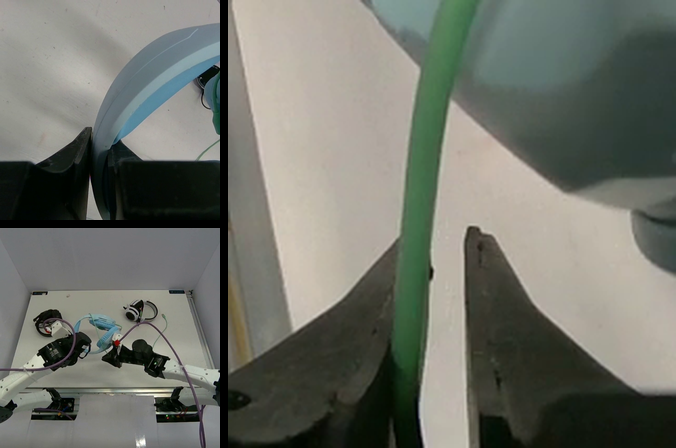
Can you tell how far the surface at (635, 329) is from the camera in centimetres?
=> 32.3
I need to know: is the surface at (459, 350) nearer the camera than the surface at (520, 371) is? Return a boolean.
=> False
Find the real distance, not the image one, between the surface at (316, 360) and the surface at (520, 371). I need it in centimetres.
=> 2.2
